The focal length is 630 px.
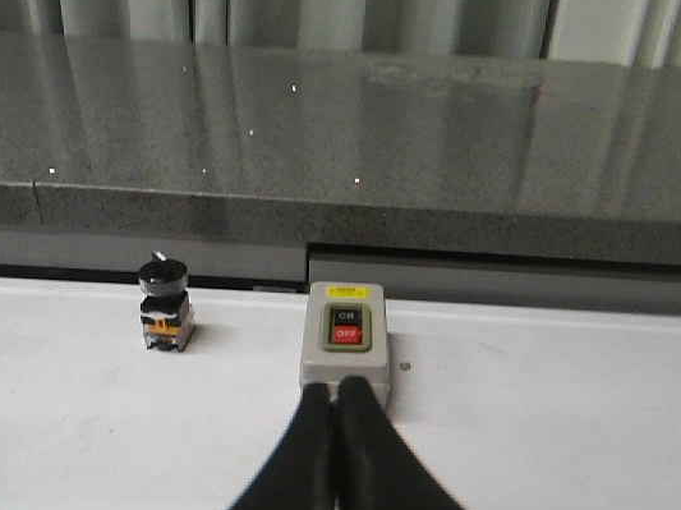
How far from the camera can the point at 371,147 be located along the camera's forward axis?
0.618 m

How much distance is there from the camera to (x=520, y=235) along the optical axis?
20.09 inches

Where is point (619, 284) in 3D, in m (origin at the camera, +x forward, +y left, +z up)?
(0.540, -0.236, -0.025)

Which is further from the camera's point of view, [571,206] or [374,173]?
[374,173]

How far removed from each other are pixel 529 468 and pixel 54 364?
340 millimetres

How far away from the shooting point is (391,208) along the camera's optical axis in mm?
504

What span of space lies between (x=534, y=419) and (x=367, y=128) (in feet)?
1.162

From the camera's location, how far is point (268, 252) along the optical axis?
1.766 feet

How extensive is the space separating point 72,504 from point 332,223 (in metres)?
0.271

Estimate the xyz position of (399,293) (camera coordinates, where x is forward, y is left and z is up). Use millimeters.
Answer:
(555, -52, -34)

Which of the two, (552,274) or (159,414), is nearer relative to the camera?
(159,414)

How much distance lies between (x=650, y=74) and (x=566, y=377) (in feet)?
2.112

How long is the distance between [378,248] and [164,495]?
0.266 meters

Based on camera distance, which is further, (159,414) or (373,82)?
(373,82)

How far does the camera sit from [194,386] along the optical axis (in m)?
0.450

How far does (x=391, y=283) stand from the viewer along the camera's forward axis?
1.804ft

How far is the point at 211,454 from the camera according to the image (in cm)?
39.8

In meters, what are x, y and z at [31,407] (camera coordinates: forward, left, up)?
(0.425, 0.209, -0.103)

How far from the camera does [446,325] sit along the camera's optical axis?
1.739 ft

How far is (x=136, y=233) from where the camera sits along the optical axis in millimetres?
536

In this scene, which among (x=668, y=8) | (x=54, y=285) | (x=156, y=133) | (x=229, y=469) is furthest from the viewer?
(x=668, y=8)

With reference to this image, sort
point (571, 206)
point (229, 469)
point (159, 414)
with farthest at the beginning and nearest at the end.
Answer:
point (571, 206) > point (159, 414) > point (229, 469)

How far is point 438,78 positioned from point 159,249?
0.502 m
